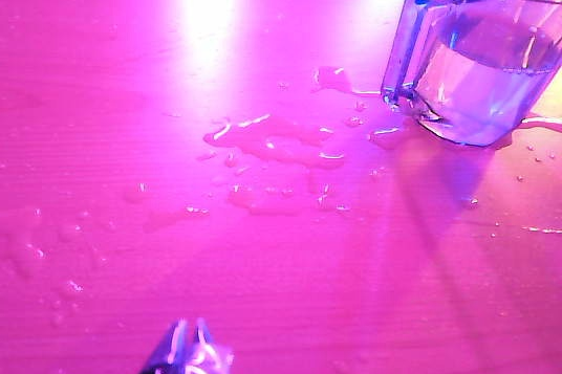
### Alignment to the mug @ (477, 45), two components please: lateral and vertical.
0.139 meters right and 0.003 meters up, roughly.

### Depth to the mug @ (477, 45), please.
Maybe 0.260 meters.

